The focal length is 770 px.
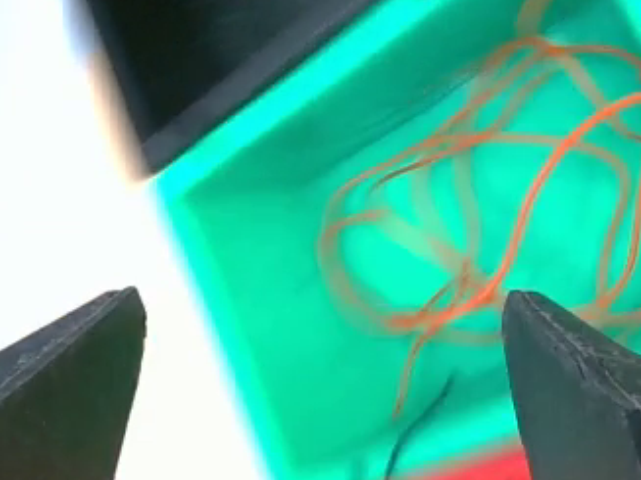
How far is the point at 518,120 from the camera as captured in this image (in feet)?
0.904

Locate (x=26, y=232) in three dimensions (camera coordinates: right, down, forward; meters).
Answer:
(-0.169, -0.005, 0.447)

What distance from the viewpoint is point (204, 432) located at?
0.385m

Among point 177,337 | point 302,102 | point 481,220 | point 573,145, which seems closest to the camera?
point 302,102

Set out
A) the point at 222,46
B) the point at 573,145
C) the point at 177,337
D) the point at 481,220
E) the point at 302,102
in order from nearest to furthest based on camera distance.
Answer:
the point at 302,102, the point at 573,145, the point at 481,220, the point at 222,46, the point at 177,337

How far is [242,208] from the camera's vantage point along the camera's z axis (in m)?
0.288

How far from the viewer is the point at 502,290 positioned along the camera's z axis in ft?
0.935

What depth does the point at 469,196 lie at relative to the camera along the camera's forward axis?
0.289 m

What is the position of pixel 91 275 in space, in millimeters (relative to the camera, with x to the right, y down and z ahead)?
(-124, 19, 422)

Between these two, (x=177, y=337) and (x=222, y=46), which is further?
(x=177, y=337)

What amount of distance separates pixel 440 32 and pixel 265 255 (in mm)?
103

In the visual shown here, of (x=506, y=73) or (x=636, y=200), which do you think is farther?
(x=506, y=73)

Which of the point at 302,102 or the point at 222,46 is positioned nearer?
the point at 302,102

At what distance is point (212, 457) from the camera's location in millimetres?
384

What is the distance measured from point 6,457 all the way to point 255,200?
0.206 metres

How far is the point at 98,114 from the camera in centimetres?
40.8

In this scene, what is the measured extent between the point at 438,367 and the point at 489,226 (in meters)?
0.060

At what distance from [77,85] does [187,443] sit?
197mm

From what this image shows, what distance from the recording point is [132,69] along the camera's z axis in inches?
11.24

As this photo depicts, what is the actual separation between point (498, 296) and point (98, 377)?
0.190 meters

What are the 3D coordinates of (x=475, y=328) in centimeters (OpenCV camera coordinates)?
(5.9, 3.4, 29.2)

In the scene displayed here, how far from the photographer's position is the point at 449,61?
25.9 cm

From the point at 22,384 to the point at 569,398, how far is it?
7.3 cm
